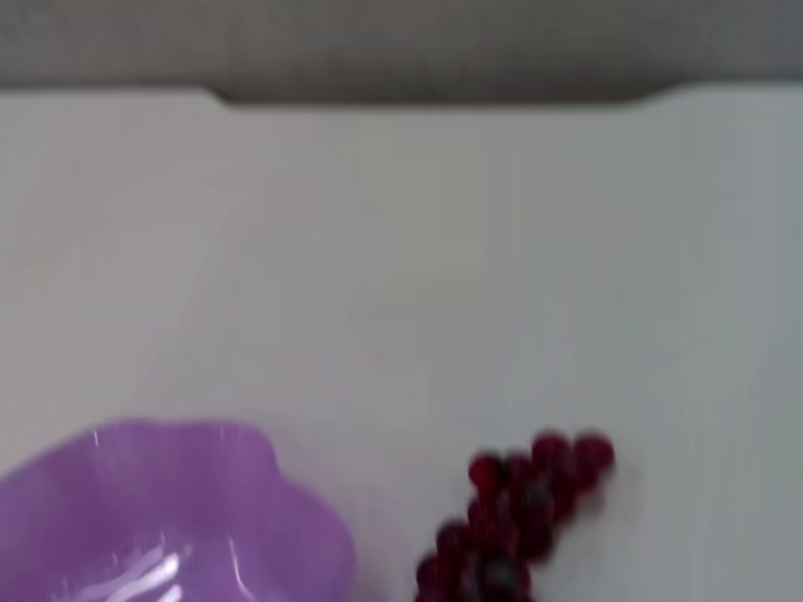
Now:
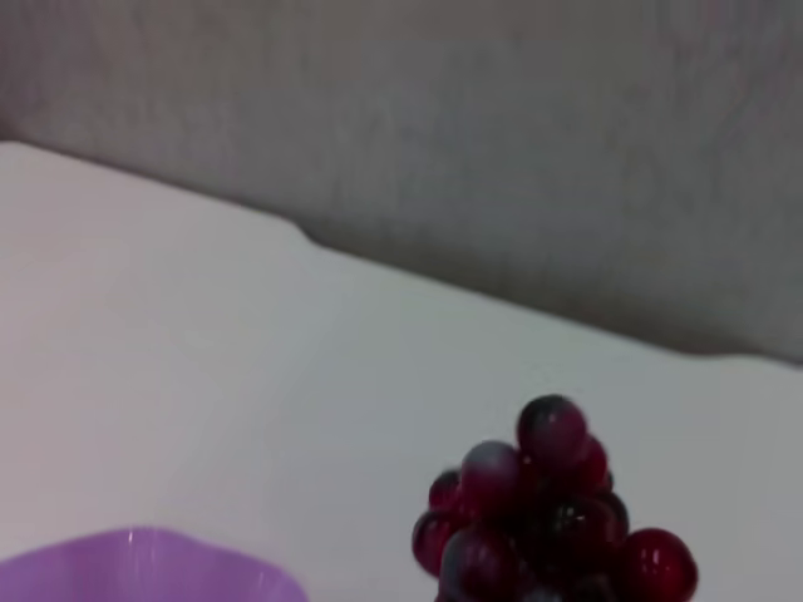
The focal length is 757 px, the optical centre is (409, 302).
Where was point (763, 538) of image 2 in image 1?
[709, 267]
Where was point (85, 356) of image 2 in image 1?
[35, 282]
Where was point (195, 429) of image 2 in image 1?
[152, 321]
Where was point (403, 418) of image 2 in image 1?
[347, 254]
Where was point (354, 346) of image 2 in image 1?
[287, 198]
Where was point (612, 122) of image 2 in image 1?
out of view
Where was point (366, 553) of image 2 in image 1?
[334, 388]
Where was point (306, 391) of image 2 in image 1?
[250, 255]
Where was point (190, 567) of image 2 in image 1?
[158, 447]
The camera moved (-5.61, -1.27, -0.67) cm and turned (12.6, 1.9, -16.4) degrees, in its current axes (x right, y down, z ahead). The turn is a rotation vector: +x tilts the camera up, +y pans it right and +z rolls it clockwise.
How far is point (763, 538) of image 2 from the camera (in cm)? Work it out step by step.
Same point in image 1: (709, 267)
Lens distortion: small
Without the rotation = (709, 267) rotated by (-12.6, -1.9, 16.4) degrees = (662, 517)
Parallax in x = 662 - 763 = -101 px
Pixels from centre = 662 - 409 = 253 px
Depth = (focal length * move right - pixels from centre * move ahead) / parallax = (757 * (-5.61) - 253 * (-0.67)) / (-101) = (-4246.77 - (-169.51)) / (-101) = -4077.26 / (-101) = 40.4 cm
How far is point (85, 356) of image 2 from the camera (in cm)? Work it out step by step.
Same point in image 1: (35, 282)
Lens distortion: small
Without the rotation = (35, 282) rotated by (-12.6, -1.9, 16.4) degrees = (0, 337)
Parallax in x = 0 - 85 = -85 px
Pixels from centre = 0 - 409 = -409 px
Depth = (focal length * move right - pixels from centre * move ahead) / parallax = (757 * (-5.61) - (-409) * (-0.67)) / (-85) = (-4246.77 - 274.03) / (-85) = -4520.8 / (-85) = 53.2 cm
